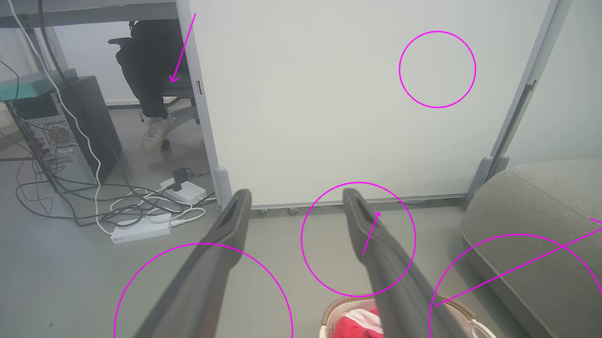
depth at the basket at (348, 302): 45 centimetres
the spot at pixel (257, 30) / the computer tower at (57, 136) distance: 100 centimetres
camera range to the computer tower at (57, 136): 92 centimetres
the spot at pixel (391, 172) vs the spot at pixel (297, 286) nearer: the spot at pixel (297, 286)
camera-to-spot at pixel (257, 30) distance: 55 centimetres
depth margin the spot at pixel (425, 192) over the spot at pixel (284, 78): 27 centimetres
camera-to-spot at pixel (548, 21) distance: 61 centimetres
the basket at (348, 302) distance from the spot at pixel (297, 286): 22 centimetres
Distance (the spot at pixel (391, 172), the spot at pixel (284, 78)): 49 centimetres
